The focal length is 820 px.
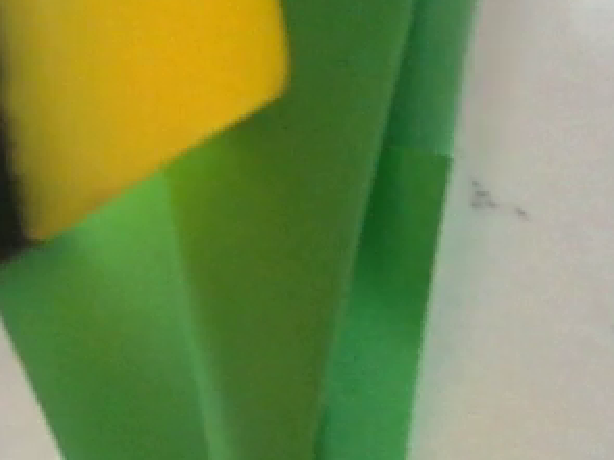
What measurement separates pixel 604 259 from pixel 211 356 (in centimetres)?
4.5

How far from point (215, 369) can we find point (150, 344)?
10 mm

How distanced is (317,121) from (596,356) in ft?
0.122

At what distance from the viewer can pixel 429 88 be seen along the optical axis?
0.090 m

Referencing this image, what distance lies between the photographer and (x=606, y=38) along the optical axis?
8.6cm

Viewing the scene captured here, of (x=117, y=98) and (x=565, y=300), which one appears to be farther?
(x=565, y=300)

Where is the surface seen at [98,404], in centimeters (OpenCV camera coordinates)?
(-2.9, 2.4, 10.9)

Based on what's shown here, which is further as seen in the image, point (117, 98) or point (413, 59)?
point (413, 59)

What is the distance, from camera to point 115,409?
10.8 cm

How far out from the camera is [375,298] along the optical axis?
0.091m

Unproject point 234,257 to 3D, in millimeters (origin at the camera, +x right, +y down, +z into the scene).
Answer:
(-9, 3, 96)

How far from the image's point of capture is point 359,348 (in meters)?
0.091

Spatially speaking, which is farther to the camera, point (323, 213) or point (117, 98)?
point (323, 213)

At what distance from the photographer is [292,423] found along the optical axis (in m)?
0.095

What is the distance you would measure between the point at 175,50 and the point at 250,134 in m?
0.026

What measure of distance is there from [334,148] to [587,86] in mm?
26

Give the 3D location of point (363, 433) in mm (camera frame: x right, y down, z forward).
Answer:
(6, 23, 93)

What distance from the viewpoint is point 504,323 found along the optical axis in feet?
0.299

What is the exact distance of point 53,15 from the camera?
55mm

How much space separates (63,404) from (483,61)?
0.238ft

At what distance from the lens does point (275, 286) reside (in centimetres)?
9.4
